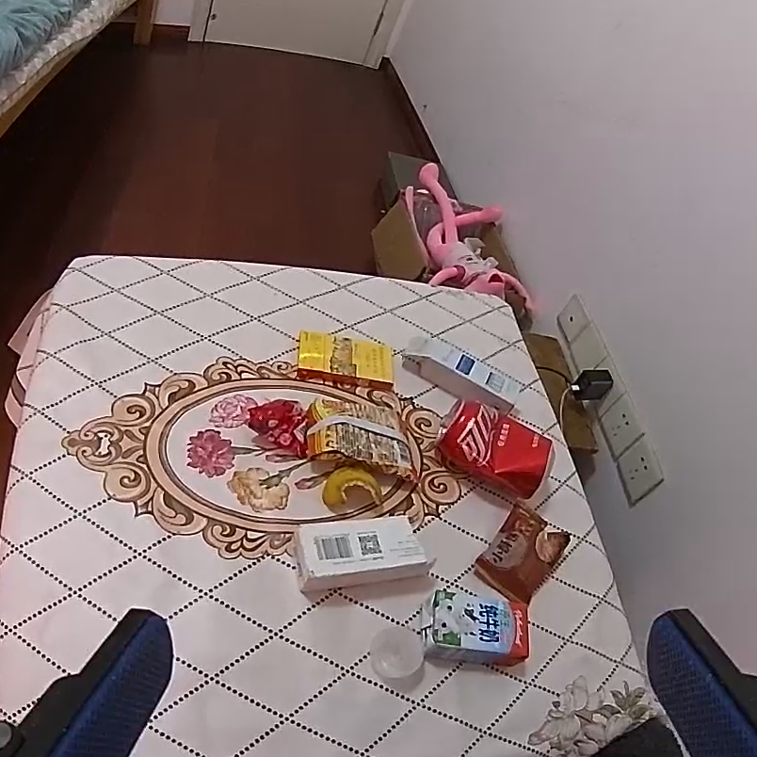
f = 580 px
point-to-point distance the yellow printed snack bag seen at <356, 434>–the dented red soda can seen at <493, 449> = 13.1 cm
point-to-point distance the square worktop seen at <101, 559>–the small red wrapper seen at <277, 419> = 20.4 cm
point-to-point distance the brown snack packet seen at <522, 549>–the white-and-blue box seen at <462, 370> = 21.0 cm
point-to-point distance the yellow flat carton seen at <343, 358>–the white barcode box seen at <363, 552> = 21.0 cm
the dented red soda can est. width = 7.5 cm
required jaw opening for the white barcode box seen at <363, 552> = 5.2 cm
